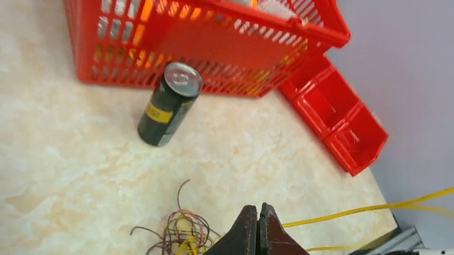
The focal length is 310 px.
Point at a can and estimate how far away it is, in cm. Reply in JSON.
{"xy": [178, 89], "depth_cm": 40.7}
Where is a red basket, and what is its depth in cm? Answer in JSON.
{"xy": [131, 28], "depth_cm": 39.9}
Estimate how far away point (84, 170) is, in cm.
44.2
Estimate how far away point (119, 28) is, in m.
0.395
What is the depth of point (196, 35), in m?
0.443
